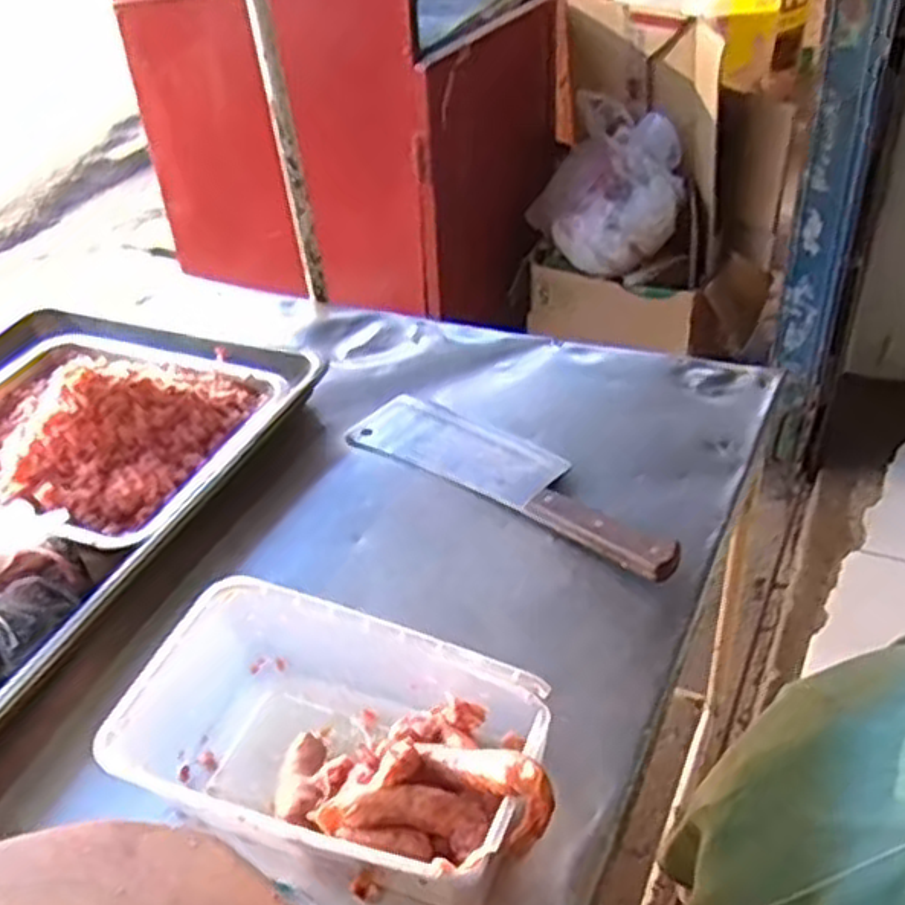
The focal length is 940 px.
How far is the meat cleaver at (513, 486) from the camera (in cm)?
82.7
